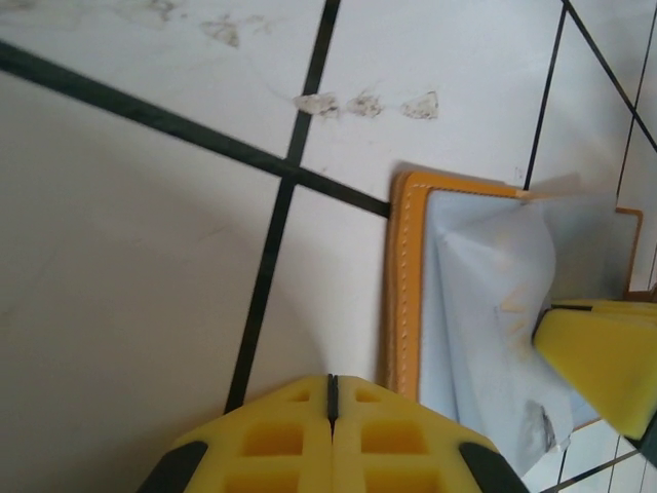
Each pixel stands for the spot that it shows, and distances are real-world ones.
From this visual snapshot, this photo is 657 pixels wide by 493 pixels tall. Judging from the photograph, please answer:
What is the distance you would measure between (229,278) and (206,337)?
0.012 metres

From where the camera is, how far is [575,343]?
12.9cm

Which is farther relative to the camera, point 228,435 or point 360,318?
point 360,318

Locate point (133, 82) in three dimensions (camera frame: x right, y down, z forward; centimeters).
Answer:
(-3.0, -2.6, 6.3)

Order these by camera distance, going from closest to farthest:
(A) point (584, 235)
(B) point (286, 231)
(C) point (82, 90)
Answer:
1. (C) point (82, 90)
2. (B) point (286, 231)
3. (A) point (584, 235)

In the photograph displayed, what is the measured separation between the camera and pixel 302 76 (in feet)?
0.271

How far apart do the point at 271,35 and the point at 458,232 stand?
2.75 inches

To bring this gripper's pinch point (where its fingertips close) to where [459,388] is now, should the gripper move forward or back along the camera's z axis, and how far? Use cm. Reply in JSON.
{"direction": "forward", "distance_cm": 2.4}

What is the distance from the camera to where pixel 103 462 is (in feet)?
0.220

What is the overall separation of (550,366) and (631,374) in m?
0.031

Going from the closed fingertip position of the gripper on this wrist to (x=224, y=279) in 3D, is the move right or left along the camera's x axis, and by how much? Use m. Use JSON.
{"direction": "left", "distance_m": 0.021}

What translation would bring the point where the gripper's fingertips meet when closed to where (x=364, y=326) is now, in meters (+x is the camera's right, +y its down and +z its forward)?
(0.008, -0.015, 0.009)

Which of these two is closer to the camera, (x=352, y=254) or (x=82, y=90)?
(x=82, y=90)

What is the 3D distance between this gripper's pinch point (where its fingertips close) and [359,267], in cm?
3.1

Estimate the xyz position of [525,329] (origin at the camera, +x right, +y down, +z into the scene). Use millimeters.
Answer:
(66, 27, 135)

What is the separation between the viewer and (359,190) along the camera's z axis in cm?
9.6

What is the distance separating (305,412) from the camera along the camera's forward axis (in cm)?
7.3

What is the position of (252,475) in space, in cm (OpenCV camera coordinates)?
(-1.1, 3.3, 5.8)

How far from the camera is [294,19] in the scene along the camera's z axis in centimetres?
8.0

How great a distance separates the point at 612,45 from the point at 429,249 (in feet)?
0.523

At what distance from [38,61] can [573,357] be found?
0.152m

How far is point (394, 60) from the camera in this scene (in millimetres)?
98

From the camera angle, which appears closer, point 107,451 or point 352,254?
point 107,451

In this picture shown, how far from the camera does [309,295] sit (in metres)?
0.090

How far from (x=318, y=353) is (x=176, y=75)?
64mm

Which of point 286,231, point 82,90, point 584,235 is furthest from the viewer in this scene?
point 584,235

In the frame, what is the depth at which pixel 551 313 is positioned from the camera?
0.139 meters
